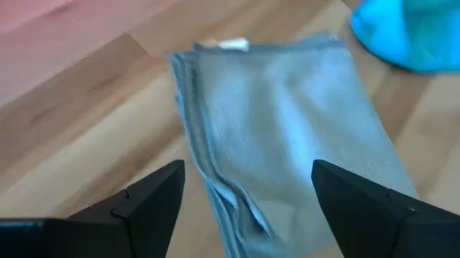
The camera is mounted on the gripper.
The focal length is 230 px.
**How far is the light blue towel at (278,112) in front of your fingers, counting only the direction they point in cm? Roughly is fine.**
About 7 cm

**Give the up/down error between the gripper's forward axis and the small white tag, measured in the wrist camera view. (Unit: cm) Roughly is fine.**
Up 6 cm

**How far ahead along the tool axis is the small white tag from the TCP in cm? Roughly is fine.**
About 9 cm

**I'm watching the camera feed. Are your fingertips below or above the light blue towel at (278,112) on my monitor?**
Below

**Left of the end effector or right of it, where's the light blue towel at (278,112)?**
Right

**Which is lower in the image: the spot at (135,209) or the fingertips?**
The spot at (135,209)

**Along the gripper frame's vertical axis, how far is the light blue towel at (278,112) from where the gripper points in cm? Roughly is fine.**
Up 1 cm

